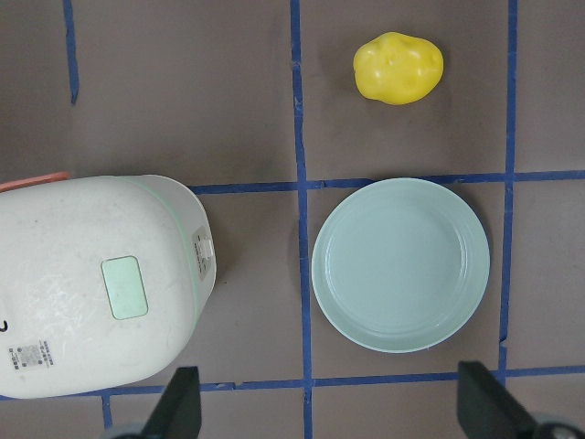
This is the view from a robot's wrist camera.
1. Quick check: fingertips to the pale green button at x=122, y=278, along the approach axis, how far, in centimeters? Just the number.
14.7
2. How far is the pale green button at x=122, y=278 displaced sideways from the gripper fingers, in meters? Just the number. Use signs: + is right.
-0.137
